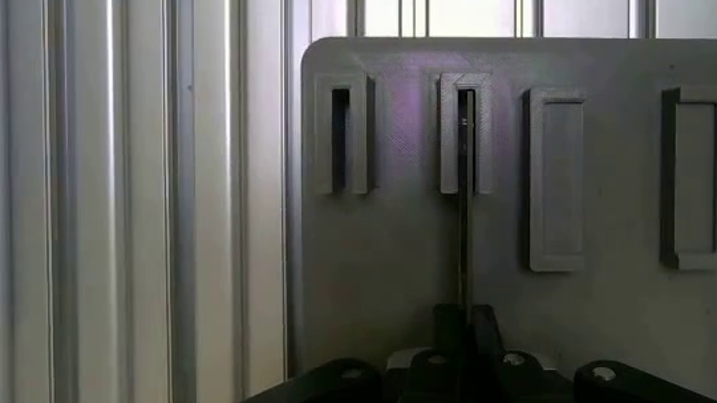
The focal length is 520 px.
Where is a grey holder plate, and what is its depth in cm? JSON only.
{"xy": [588, 247], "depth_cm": 17.2}
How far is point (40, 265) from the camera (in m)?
0.177
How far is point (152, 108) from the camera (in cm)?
17.8
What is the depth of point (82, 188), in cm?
17.7
